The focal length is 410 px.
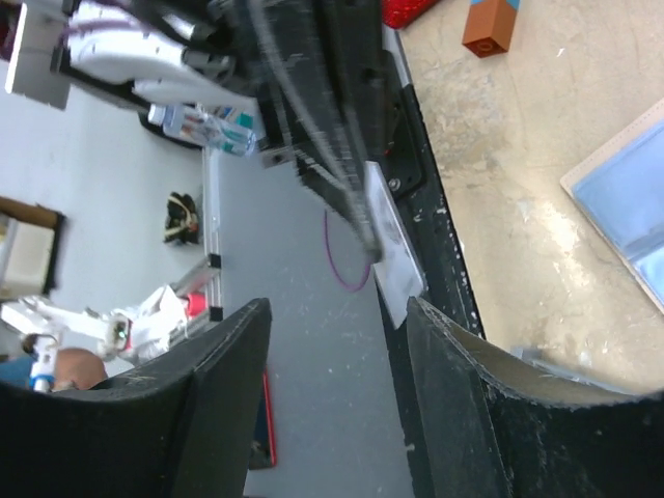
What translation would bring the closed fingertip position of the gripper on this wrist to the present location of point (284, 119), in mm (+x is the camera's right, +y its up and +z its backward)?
(-28, 89, -64)

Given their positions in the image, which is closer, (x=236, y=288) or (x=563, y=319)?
(x=563, y=319)

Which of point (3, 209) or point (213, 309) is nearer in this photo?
point (213, 309)

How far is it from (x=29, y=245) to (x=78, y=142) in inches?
27.93

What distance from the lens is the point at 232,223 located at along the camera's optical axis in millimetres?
785

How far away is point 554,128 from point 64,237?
2.473 m

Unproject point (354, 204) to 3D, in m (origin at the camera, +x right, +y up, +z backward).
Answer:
(0.006, 0.023, -0.183)

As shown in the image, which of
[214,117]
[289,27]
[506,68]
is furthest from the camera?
[214,117]

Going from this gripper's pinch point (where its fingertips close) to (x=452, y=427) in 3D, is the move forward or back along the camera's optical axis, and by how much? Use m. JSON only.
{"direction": "back", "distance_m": 0.063}

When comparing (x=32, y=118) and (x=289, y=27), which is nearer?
(x=289, y=27)

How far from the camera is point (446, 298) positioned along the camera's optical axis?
15.43 inches

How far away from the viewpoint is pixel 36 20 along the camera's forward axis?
0.923m

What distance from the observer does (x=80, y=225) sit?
2.235m

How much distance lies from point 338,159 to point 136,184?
2679mm

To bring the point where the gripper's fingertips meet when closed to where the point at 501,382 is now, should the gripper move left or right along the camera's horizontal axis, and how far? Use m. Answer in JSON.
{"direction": "right", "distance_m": 0.029}

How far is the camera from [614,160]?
292 mm

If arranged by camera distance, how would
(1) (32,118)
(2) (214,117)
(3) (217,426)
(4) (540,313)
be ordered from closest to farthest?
(3) (217,426) < (4) (540,313) < (2) (214,117) < (1) (32,118)

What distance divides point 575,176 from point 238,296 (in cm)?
56.1

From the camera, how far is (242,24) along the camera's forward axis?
0.179 metres

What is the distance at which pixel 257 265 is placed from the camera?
68.3 centimetres

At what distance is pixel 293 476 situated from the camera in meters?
0.529

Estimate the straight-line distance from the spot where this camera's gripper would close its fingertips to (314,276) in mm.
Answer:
407

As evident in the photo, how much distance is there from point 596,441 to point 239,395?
81mm

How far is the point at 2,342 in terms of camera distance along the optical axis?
119.6 centimetres

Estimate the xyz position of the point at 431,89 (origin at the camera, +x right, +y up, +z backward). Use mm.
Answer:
(100, 183, -448)

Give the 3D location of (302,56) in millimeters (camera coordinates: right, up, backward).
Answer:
(-16, 85, -173)

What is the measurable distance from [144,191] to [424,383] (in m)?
2.750
